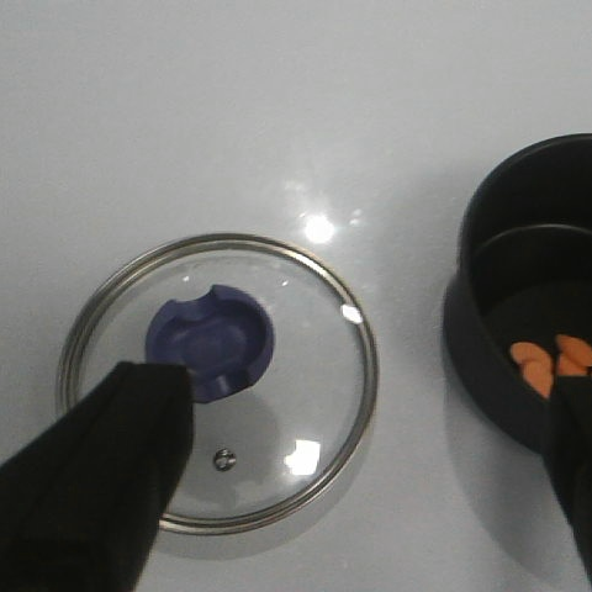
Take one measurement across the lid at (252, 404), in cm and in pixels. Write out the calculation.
Actual size ≈ 17.4 cm
Opposite edges: (131, 263), (324, 487)
Apparent size = sqrt((324 - 131)^2 + (487 - 263)^2) = 296 px
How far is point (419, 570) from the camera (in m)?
0.310
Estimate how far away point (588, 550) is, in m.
0.088
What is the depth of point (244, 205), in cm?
39.5
